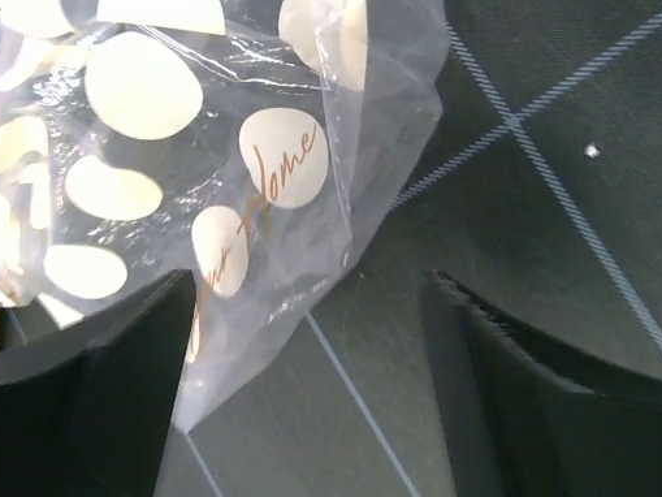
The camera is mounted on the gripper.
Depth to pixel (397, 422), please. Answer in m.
0.198 m
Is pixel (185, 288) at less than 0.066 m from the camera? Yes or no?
no
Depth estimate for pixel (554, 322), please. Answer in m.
0.161 m
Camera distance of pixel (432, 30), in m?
0.157 m
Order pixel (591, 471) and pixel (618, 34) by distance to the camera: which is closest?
pixel (591, 471)
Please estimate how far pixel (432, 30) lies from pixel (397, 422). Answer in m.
0.141 m
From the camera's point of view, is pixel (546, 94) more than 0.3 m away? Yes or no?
no
